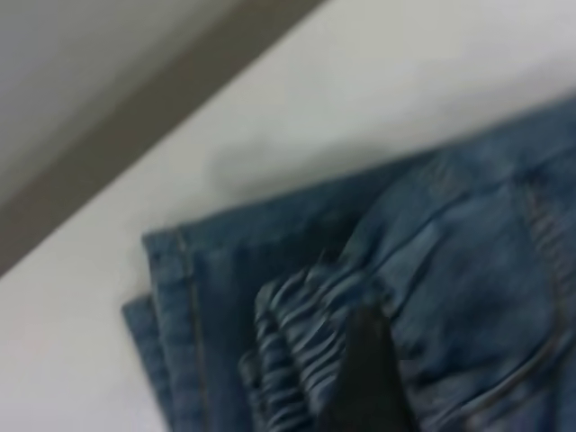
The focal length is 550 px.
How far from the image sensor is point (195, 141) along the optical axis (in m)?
0.280

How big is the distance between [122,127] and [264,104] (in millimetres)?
79

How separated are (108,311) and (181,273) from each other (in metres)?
0.042

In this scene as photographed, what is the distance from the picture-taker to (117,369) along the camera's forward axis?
277 mm

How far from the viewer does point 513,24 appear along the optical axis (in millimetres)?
281

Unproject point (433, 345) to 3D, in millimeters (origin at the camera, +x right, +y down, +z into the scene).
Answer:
(67, 59, 268)

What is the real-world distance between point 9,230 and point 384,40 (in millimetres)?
220

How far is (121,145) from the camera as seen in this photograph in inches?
11.42

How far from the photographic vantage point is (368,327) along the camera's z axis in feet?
0.372

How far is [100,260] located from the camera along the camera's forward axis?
0.913 ft

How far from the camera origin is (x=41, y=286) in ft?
0.913

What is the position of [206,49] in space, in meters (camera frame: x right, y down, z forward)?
(-0.047, -0.093, 0.296)

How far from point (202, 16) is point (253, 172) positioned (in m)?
0.096

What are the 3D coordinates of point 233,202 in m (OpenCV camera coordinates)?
(-0.031, -0.010, 0.279)

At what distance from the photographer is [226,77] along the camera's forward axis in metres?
0.282

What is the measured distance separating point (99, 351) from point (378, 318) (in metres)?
0.202

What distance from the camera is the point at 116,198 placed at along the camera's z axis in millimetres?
279

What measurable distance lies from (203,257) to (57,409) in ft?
0.345
